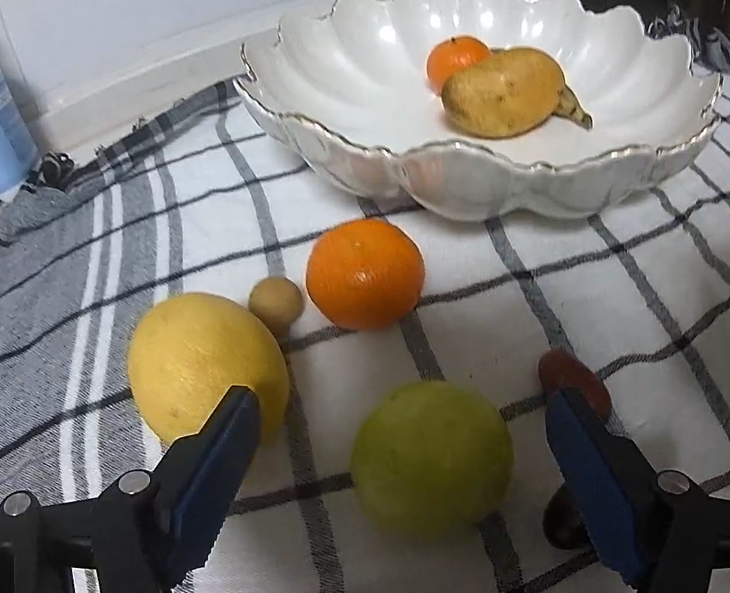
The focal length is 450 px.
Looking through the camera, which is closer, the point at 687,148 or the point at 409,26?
the point at 687,148

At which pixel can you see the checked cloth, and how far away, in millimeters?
[629,303], 174 millimeters

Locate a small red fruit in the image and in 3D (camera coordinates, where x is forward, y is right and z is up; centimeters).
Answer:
(570, 373), at (14.4, 7.0, -2.7)

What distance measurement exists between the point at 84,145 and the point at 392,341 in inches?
14.21

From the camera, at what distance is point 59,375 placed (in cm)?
18.8

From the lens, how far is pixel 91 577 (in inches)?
4.91

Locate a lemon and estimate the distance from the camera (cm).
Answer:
(207, 366), 12.7 cm

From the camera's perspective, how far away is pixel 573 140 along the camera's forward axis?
24.4 cm

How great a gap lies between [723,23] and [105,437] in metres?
0.638

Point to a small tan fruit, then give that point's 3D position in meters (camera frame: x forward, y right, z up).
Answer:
[276,299], at (0.181, -0.036, -0.002)

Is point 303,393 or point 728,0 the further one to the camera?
point 728,0

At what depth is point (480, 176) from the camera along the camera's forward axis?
0.149 metres

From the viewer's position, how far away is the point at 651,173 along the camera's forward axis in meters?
0.157

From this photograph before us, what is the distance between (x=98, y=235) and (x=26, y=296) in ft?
0.209

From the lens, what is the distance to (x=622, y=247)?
0.641 feet

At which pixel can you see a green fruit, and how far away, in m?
[432, 461], 0.108 m

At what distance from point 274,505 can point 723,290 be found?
0.218 metres

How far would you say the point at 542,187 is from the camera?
155 millimetres

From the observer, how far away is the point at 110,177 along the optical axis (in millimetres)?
289

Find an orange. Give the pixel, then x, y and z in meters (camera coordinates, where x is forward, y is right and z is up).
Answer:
(366, 274), at (0.165, 0.000, 0.008)

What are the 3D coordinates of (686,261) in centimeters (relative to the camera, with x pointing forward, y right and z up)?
(18.3, 15.9, 1.6)

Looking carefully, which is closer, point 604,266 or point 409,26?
point 604,266

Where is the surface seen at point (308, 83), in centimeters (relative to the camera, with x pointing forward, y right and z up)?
(28.2, -4.0, 14.3)
